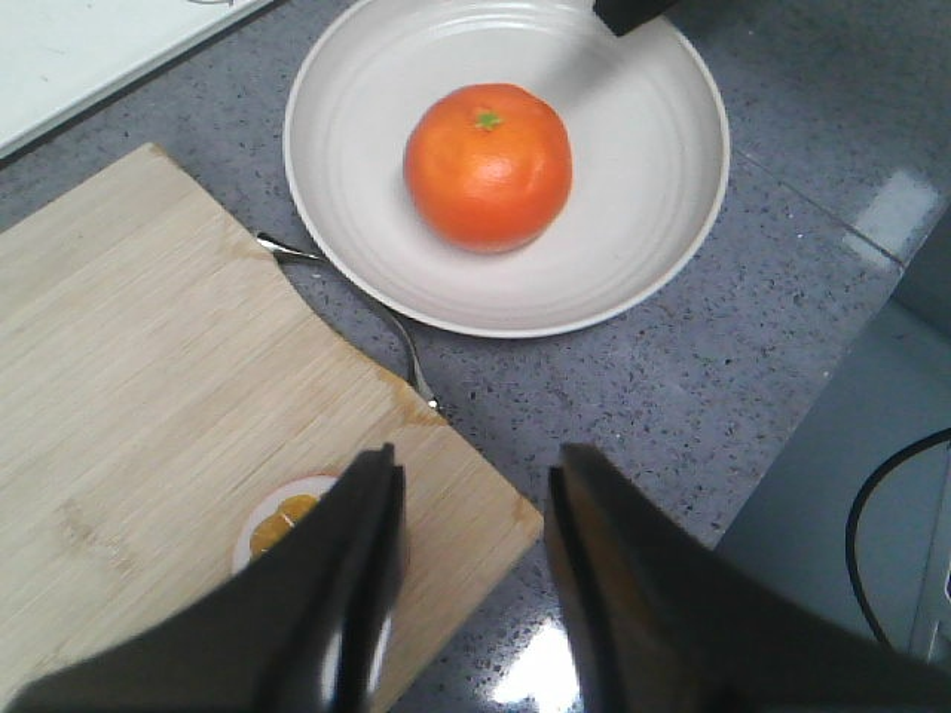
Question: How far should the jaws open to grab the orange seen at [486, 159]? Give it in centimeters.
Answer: 7.0 centimeters.

